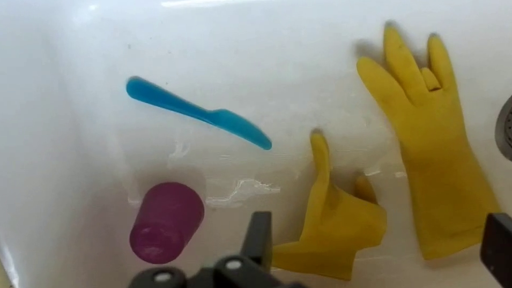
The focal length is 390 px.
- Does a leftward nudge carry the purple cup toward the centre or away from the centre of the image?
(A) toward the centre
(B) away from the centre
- (B) away from the centre
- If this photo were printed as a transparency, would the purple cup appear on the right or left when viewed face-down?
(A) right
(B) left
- (A) right
